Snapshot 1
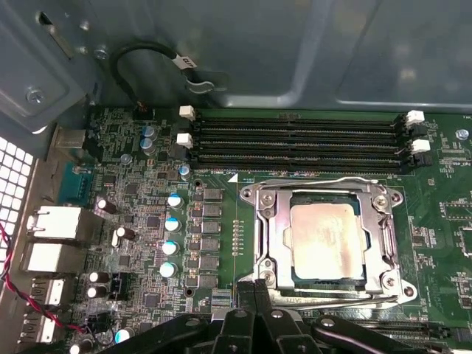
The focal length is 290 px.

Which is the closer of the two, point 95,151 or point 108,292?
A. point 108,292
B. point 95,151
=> A
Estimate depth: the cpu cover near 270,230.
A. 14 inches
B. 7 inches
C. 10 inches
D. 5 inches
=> B
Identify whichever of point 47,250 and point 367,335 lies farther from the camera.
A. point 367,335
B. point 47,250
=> B
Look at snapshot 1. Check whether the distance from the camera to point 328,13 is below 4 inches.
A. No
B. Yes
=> A
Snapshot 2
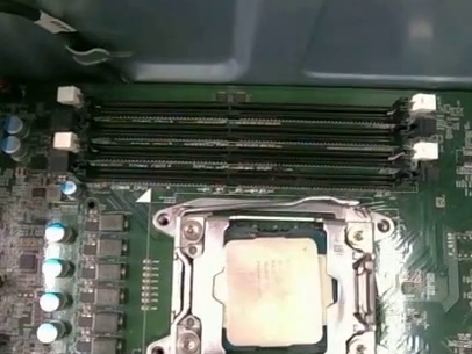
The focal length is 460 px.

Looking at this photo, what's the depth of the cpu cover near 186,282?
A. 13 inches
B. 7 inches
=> B
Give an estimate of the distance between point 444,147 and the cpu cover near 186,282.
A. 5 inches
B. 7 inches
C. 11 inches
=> A
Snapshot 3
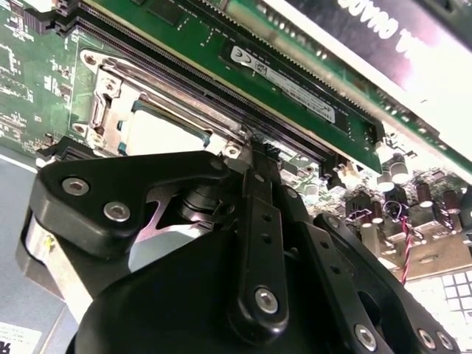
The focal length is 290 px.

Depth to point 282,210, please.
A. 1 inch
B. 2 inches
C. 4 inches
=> C
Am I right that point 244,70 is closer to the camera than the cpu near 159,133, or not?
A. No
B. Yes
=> B
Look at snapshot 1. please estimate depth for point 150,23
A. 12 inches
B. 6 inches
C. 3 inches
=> B
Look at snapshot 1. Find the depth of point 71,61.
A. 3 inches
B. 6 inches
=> B
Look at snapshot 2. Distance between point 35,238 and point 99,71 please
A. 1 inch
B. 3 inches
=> B
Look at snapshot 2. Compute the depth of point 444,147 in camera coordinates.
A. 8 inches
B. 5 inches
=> A
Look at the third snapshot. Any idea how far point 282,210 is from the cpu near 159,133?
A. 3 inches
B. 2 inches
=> A
